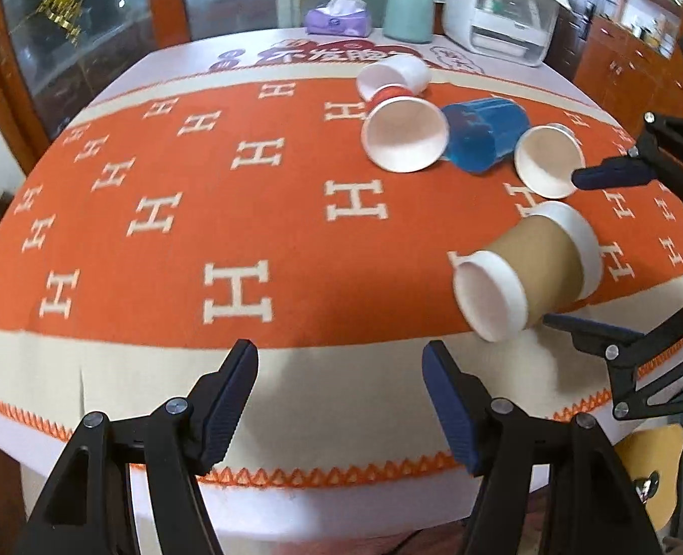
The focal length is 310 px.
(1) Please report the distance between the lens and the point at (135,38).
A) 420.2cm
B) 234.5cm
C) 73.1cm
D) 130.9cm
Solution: D) 130.9cm
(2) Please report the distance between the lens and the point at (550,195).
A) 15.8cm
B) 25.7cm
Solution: B) 25.7cm
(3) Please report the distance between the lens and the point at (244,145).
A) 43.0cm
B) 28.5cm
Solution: B) 28.5cm
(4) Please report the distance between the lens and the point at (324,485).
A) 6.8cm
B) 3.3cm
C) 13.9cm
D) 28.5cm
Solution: C) 13.9cm
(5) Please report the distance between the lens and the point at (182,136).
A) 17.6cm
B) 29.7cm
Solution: B) 29.7cm
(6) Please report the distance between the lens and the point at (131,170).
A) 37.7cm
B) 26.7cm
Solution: B) 26.7cm
